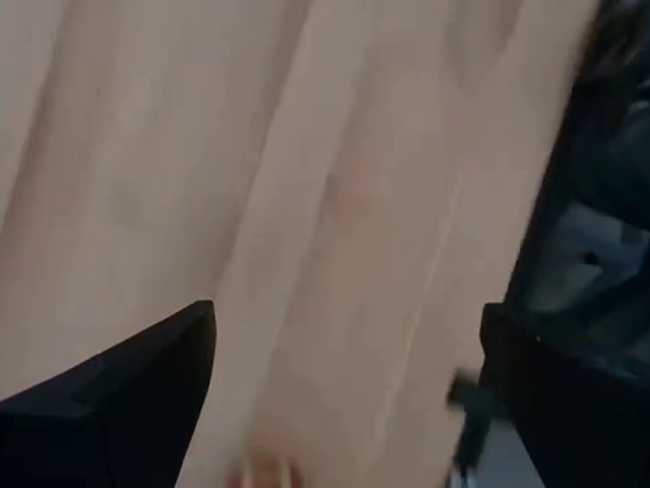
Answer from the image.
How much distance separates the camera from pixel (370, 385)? Approx. 31.4 cm
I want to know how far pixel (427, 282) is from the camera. Approx. 31.5 cm
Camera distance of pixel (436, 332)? Approx. 31.9 cm
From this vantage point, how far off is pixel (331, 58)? Approx. 29.1 cm
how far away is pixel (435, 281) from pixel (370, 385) Approx. 8.8 cm
